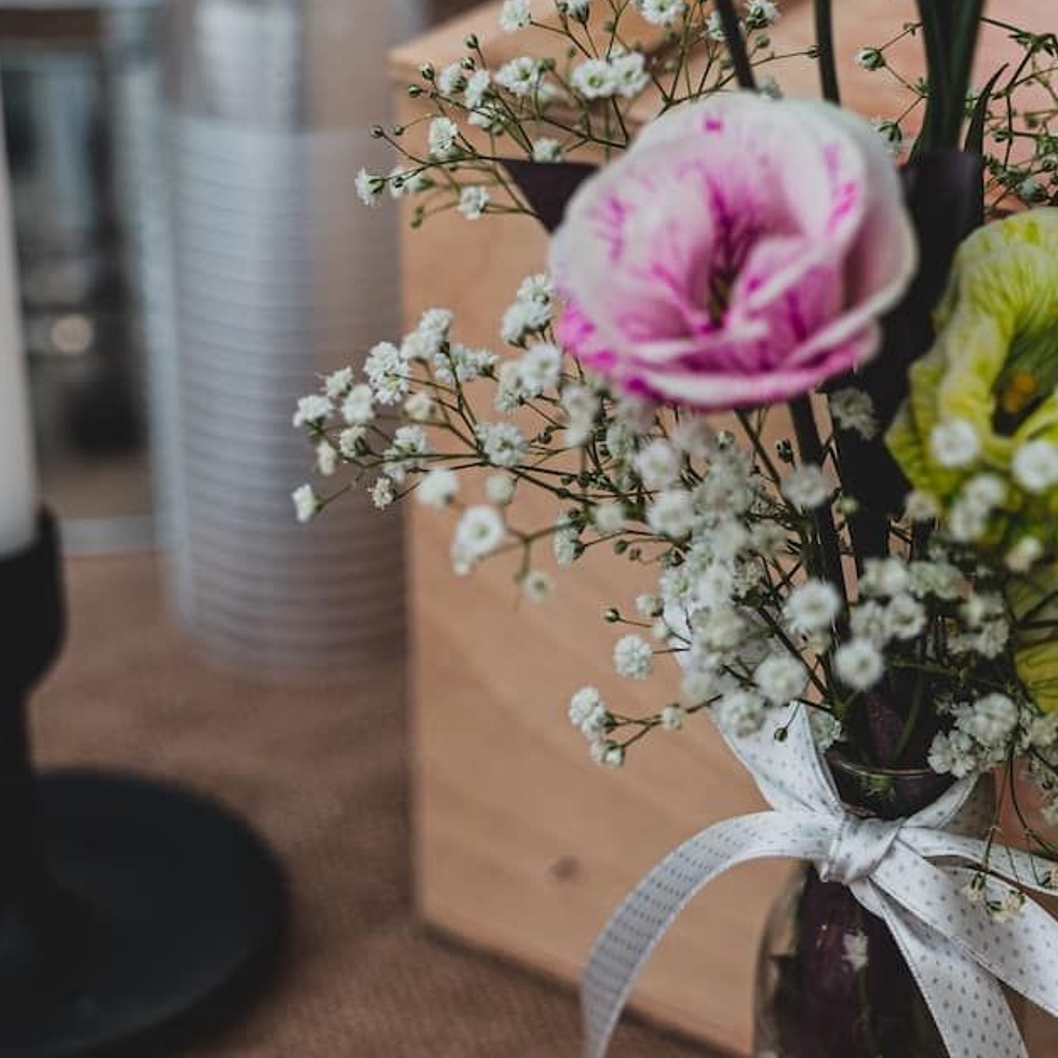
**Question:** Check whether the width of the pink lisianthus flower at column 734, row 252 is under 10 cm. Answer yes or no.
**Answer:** Yes

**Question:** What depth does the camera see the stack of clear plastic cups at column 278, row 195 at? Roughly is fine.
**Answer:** Roughly 118 cm

